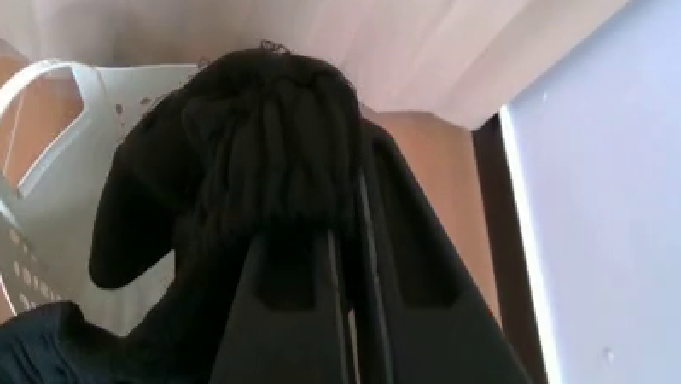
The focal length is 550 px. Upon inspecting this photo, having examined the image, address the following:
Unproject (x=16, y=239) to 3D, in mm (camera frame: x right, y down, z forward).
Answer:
(-297, 44, 492)

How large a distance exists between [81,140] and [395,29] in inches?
19.33

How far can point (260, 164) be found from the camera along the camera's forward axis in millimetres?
92

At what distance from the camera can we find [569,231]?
88.9cm

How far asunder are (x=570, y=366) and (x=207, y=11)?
0.74 m

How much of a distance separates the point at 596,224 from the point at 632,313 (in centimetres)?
13.1

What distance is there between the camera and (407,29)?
0.85m

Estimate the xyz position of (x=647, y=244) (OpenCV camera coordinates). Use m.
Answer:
(0.395, 0.067, 0.752)

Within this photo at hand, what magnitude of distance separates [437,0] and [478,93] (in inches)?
10.53

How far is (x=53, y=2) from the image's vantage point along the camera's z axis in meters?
0.71

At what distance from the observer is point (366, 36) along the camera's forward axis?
871mm

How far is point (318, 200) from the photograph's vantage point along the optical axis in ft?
0.29

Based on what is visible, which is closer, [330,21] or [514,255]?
[330,21]

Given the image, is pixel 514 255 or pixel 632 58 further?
pixel 514 255

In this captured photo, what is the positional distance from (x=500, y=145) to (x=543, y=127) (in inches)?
4.39

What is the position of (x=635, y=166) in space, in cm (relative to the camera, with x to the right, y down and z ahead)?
(39.5, -3.5, 77.6)

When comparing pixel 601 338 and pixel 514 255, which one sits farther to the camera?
pixel 514 255

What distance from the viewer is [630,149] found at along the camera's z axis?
2.581 ft

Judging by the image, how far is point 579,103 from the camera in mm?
880

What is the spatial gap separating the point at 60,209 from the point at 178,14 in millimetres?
349

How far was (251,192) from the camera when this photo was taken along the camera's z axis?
9.0 centimetres
